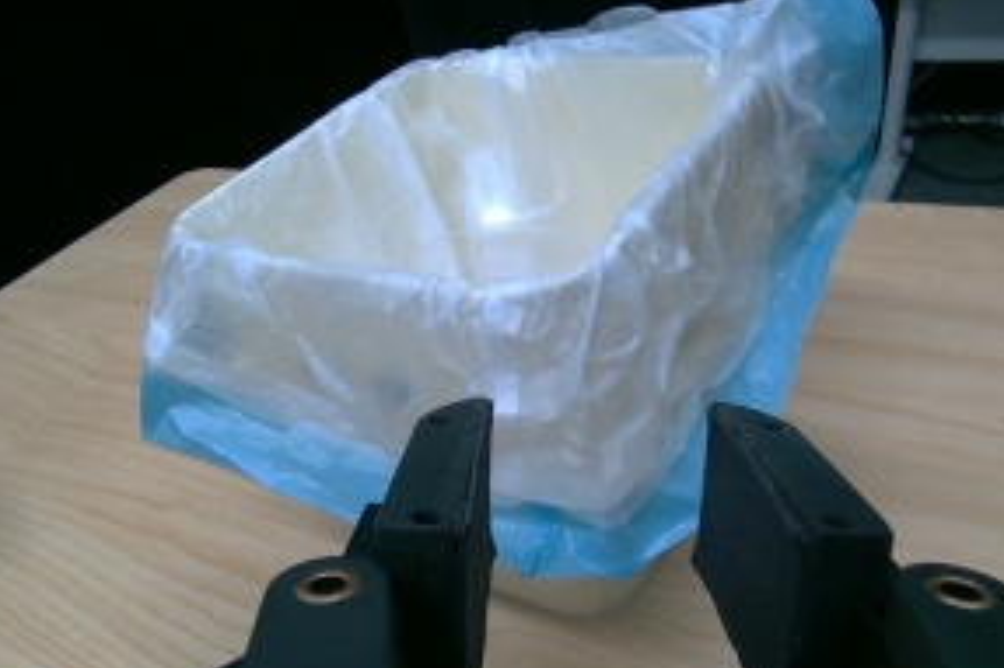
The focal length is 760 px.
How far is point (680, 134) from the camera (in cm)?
27.8
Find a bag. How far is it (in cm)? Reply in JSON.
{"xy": [536, 236], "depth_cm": 32.2}
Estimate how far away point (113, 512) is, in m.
0.369
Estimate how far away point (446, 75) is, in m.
0.321
